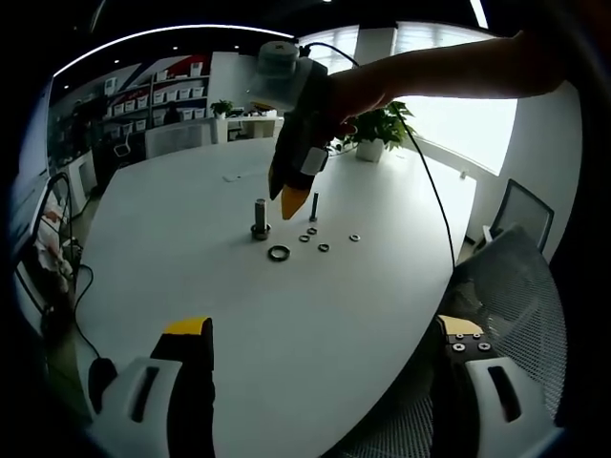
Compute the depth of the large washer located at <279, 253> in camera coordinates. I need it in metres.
About 0.320 metres.
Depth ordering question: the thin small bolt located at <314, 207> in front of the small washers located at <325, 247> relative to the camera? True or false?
false
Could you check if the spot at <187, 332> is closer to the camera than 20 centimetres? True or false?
true
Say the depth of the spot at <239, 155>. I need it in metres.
About 0.790 metres.
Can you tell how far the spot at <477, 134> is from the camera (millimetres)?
About 1627 millimetres from the camera.
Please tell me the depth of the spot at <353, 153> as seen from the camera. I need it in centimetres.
The spot at <353, 153> sits about 108.8 centimetres away.
